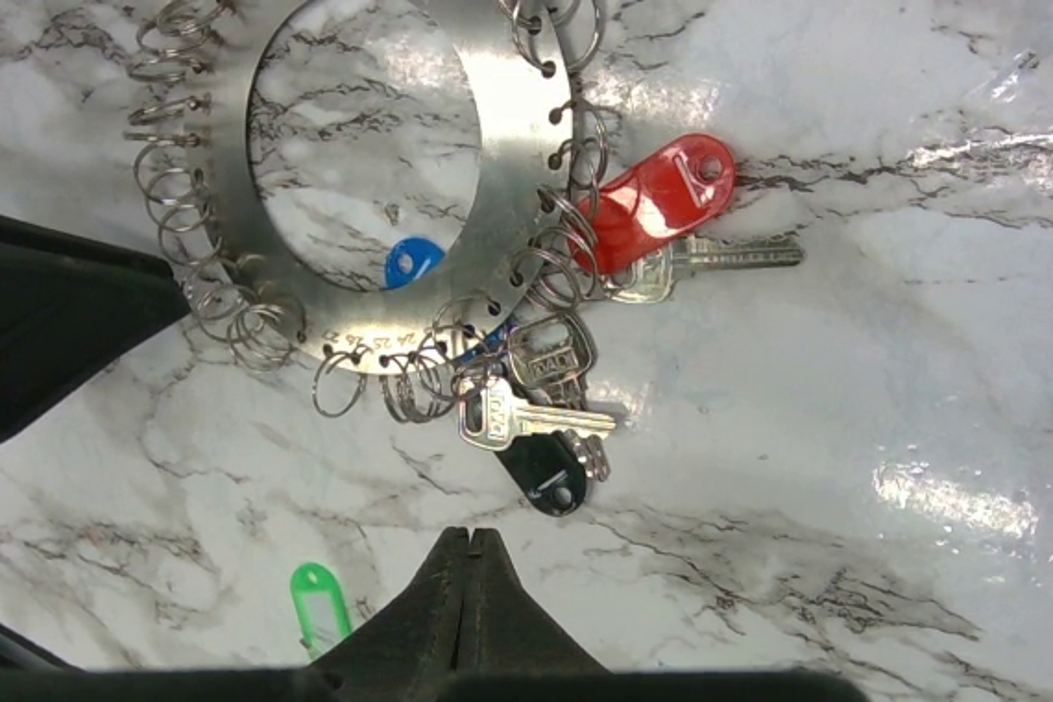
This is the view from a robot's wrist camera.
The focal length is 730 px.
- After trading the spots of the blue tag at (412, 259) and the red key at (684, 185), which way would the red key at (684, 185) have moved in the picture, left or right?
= left
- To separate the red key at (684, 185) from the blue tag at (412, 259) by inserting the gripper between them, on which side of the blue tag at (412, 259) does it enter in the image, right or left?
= right
